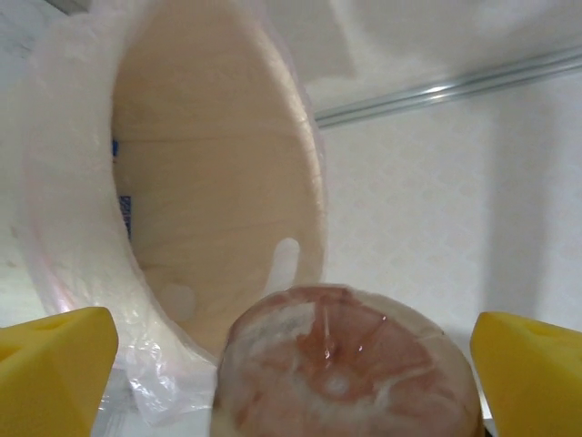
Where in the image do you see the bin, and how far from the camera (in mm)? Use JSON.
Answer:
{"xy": [218, 164], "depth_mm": 409}

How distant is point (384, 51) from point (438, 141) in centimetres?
23.6

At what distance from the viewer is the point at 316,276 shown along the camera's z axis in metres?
0.344

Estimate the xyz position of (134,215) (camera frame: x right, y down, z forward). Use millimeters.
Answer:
(-194, -2, 442)

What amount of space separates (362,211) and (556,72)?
0.447 meters

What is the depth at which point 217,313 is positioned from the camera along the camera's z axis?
344mm

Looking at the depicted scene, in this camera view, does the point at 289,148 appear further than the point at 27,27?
No

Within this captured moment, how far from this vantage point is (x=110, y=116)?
0.148m

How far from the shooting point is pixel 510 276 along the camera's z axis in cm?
65.7

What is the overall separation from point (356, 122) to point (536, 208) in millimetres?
407

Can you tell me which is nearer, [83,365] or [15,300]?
[83,365]

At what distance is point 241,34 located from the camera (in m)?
0.286

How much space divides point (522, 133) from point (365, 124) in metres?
0.315

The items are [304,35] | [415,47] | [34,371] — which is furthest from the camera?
[415,47]

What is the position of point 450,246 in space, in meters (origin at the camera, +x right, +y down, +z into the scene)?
(0.322, 0.059, 0.711)

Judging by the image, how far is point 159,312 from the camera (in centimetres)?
16.1

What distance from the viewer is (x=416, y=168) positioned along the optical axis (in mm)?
762

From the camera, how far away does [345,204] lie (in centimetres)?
82.2
